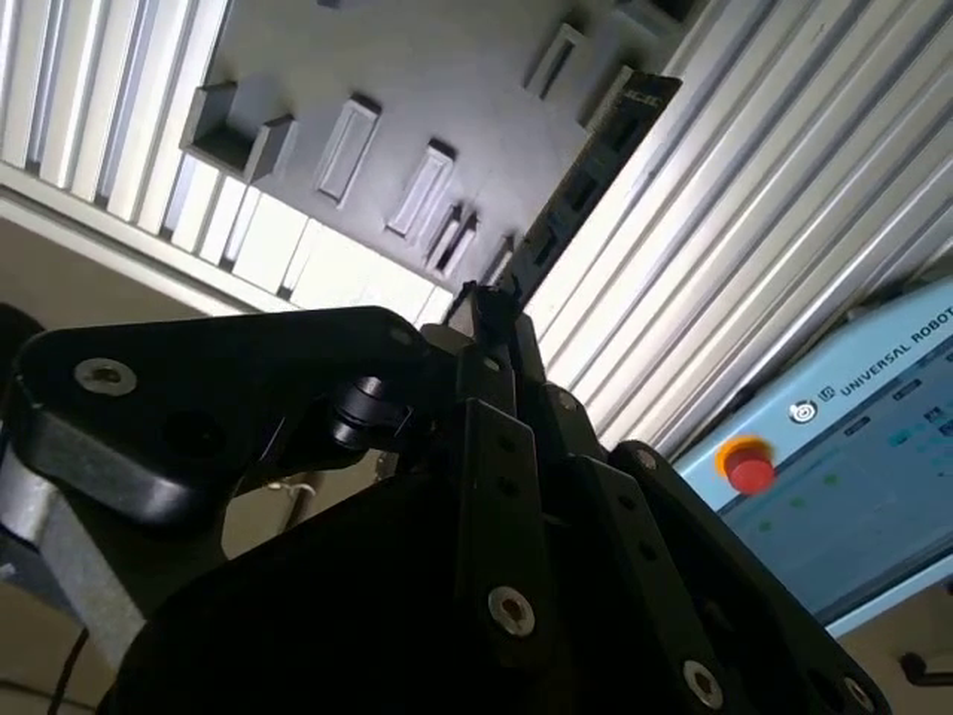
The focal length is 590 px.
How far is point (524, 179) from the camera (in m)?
0.334
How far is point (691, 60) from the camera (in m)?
0.309
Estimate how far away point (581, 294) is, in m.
0.376
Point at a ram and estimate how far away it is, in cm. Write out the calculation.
Location: (588, 170)
Edge pixels: (508, 289), (658, 76)
Span in pixels = √((658 - 508)² + (289 - 76)²) = 261 px
Physical span ≈ 6.3 cm
Distance = focal length · physical span / span in pixels = 590 · 6.3 / 261 = 14.2 cm
